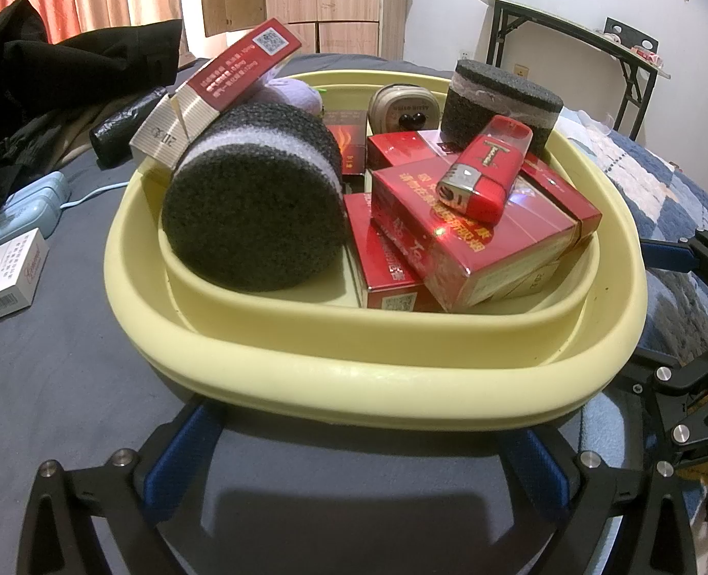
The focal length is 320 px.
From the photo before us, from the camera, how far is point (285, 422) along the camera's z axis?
9.7 centimetres

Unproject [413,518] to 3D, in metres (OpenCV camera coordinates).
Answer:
(0.019, 0.072, 0.078)

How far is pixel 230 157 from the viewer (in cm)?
8.2

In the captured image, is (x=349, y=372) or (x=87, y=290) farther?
(x=87, y=290)

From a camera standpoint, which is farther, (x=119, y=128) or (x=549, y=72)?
(x=549, y=72)

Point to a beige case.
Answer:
(403,107)

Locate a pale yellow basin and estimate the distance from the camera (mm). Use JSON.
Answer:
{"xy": [375, 389], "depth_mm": 62}

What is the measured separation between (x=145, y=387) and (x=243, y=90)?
4.69 inches

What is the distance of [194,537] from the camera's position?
7.0 cm

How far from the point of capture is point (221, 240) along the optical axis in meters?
0.100

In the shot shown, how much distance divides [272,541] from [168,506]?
3.4cm

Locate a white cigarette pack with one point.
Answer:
[1, 282]

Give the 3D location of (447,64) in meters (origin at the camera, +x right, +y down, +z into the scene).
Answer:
(0.535, -1.299, 1.445)

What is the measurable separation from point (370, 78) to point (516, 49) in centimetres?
176.4

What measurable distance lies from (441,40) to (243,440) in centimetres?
201.3

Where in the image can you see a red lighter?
(485,171)

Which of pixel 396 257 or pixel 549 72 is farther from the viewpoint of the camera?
pixel 549 72

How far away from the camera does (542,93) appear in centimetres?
11.1

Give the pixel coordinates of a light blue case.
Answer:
(25, 215)

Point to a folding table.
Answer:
(552, 25)

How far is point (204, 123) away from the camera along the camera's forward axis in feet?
0.309

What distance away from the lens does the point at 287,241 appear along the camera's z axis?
10.5cm

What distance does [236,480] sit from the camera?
0.084 metres
